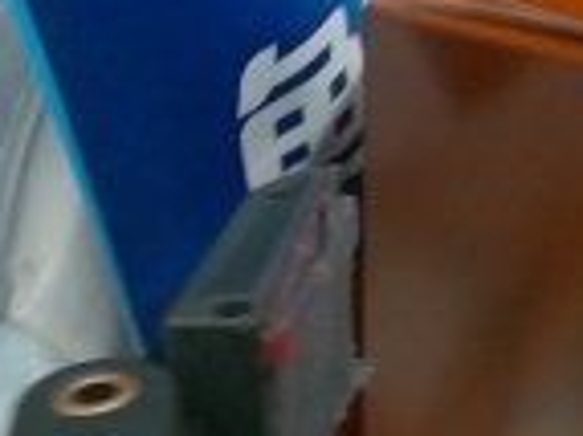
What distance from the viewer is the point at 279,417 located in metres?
0.078

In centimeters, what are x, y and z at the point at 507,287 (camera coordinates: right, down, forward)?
(3.4, 1.1, 13.7)

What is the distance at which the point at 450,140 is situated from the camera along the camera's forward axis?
0.122 metres

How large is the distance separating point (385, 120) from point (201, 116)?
2.9 centimetres

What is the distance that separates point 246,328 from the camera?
7.5 centimetres

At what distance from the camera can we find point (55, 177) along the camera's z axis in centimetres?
17.5

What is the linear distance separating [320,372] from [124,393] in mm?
21

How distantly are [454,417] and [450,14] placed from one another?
8.5 centimetres

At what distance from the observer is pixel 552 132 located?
0.115 meters

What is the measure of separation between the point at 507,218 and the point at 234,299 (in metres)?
0.061

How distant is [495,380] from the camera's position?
0.154m

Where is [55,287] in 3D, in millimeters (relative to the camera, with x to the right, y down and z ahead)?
(-43, 13, 176)

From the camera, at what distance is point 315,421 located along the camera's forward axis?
3.49 inches

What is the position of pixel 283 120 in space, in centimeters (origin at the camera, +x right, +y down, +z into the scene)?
(-0.1, -1.6, 15.3)

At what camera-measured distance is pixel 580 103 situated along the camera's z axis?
110 mm

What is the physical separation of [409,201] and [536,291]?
0.025m

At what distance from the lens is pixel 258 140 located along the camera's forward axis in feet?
0.492
